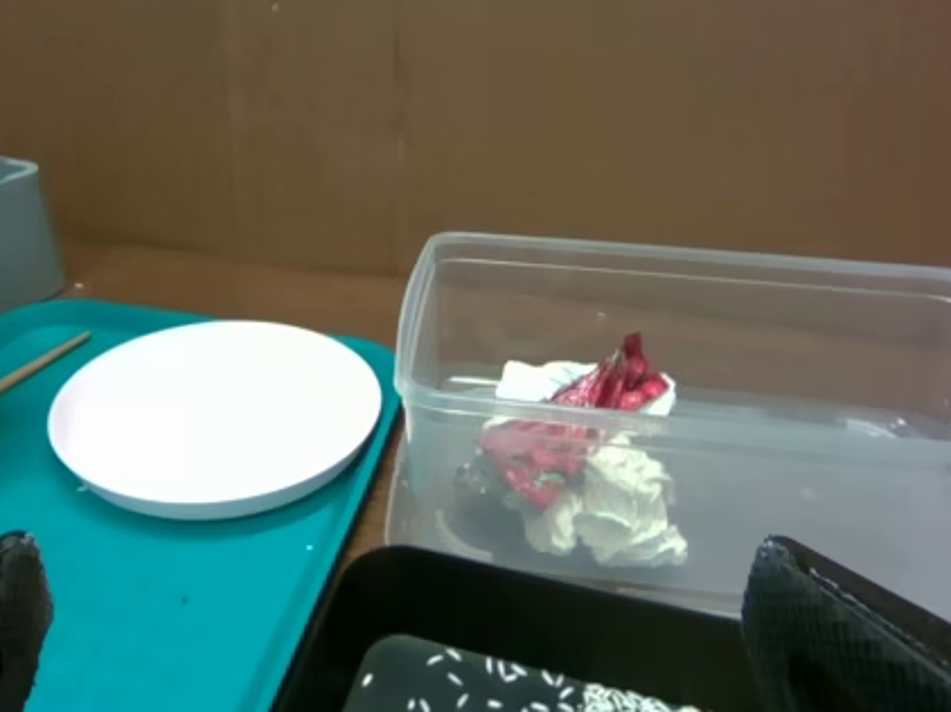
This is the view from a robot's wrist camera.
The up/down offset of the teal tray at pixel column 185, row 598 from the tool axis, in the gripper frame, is 17.6cm down.
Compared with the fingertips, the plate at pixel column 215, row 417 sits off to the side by 10.6cm left.
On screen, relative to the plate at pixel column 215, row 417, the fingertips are lower.
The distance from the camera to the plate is 43.0cm.
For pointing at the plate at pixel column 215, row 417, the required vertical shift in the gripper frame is down.
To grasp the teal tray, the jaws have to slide left.
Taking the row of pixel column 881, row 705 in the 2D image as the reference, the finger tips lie above it.
